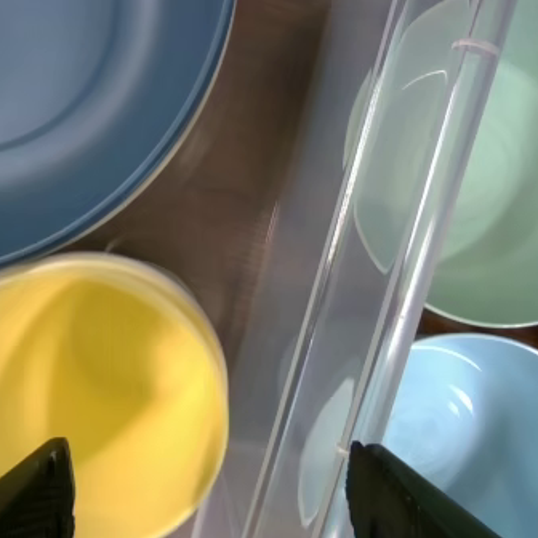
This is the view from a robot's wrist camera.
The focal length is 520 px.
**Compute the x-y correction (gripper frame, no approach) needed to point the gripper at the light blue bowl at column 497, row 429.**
125 mm to the right, 93 mm down

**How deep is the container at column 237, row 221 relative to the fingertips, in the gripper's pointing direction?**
147 mm

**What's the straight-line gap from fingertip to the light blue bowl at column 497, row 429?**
194 mm

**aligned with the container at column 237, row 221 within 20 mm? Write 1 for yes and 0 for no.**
1

